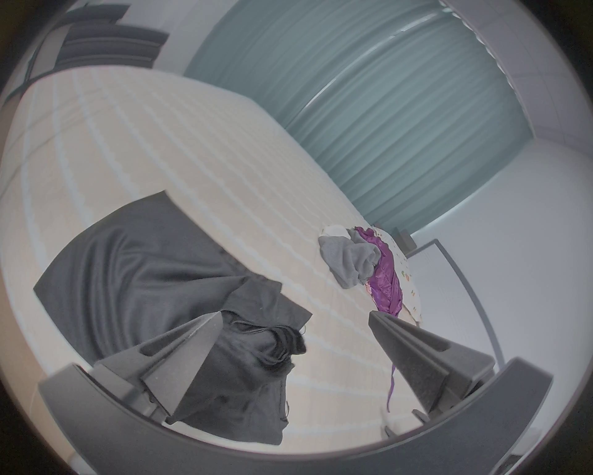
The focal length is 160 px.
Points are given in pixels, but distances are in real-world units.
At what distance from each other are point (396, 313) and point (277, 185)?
2.029ft

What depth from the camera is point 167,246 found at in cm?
16.2

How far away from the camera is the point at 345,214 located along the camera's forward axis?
860 millimetres

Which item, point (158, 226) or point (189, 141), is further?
point (189, 141)

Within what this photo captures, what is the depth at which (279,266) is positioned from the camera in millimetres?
300

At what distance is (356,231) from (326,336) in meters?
0.39

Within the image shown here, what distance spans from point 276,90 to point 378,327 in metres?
1.83

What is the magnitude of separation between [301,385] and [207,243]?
0.25m

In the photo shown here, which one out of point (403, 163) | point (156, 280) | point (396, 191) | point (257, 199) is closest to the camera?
point (156, 280)

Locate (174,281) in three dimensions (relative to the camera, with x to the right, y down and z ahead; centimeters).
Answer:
(-13.5, 4.9, 14.9)

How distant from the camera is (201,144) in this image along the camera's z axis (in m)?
0.32

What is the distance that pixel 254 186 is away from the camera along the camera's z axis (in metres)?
0.38

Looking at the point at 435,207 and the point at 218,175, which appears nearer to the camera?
the point at 218,175

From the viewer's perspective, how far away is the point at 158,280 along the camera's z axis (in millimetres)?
136

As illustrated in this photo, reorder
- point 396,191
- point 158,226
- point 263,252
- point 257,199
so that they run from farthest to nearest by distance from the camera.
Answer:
point 396,191 → point 257,199 → point 263,252 → point 158,226

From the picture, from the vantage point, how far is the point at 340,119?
1.21 m

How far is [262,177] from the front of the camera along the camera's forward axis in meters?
0.43

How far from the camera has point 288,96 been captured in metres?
1.19

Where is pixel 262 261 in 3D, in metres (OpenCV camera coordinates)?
(-0.058, 0.041, 0.276)

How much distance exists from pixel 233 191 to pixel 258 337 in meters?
0.28

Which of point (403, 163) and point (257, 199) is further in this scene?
point (403, 163)

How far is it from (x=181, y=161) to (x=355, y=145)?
1.47 m

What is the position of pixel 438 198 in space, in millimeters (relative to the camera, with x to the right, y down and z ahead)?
(1449, -406, 1277)
